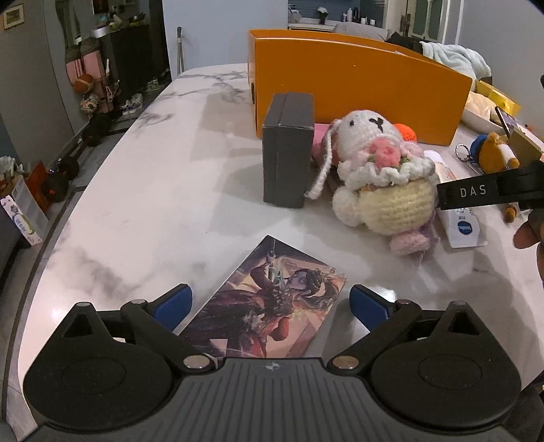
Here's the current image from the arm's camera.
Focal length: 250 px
As for the spot at pixel [440, 93] and the spot at pixel [228, 262], the farther away is the spot at pixel [440, 93].
The spot at pixel [130, 64] appears at a camera distance of 221.9 cm.
Of the two, the spot at pixel [181, 385] and the spot at pixel [275, 12], the farther is the spot at pixel [275, 12].
In the depth comparison of the spot at pixel [181, 27] and the spot at pixel [338, 313], the closer one is the spot at pixel [338, 313].
Straight-line distance, the spot at pixel [275, 12] to the spot at pixel [440, 93]: 180.0 cm.
